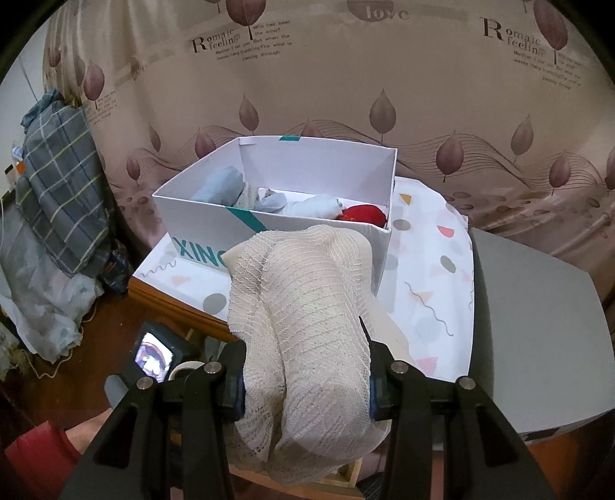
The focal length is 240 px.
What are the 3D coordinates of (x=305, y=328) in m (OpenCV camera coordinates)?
(0.000, 0.026, 0.088)

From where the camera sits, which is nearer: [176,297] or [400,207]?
[176,297]

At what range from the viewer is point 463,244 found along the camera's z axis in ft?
1.141

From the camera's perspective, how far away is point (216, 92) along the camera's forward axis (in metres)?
0.415

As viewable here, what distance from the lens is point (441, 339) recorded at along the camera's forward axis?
223 mm

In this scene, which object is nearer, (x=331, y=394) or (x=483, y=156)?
(x=331, y=394)

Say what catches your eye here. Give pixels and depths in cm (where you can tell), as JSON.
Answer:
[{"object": "white XINCCI box", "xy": [277, 227]}, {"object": "patterned white cloth", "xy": [427, 292], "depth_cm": 27.0}, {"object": "cream knit underwear", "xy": [303, 315], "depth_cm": 9.1}]

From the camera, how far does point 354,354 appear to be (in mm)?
82

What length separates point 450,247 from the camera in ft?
1.081

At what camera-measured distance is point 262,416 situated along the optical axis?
7.1 centimetres

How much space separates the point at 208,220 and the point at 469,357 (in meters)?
0.347

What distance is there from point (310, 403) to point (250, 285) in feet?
0.195

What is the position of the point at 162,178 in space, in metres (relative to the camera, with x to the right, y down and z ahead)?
(-0.433, -0.246, 0.584)

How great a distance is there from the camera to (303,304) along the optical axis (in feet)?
0.306

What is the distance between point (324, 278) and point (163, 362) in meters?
0.226

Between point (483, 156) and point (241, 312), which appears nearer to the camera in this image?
point (241, 312)

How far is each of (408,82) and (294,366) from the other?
0.457 metres

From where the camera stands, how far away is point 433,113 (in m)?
0.329
